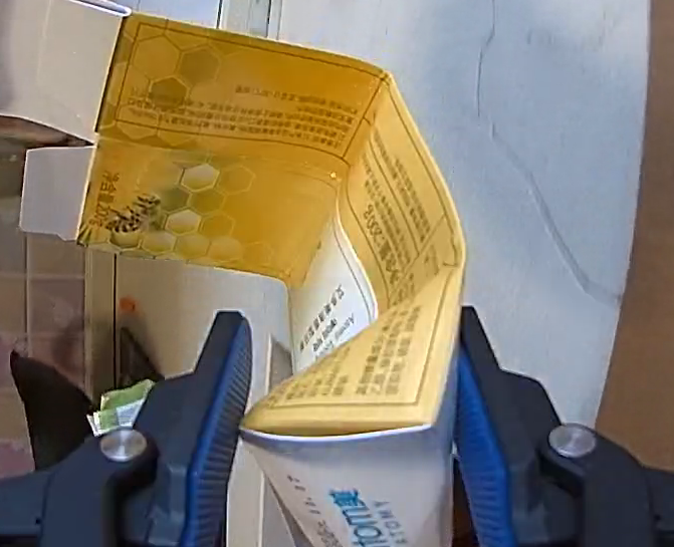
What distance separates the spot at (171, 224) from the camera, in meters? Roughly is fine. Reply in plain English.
The distance from the camera to the spot at (171, 224) is 0.17 meters.
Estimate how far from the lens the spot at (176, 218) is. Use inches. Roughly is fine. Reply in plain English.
The camera sees the spot at (176, 218) at a depth of 7 inches.
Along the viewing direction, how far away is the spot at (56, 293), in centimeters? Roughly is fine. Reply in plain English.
The z-distance from the camera to the spot at (56, 293) is 91 centimeters.
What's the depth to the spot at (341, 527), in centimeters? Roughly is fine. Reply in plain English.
Seen from the camera, the spot at (341, 527) lies at a depth of 11 centimeters.
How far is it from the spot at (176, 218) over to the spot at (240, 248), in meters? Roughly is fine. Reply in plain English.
The straight-line distance between the spot at (176, 218) and the spot at (240, 248) is 0.02 meters.
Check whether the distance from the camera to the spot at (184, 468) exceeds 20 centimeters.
no
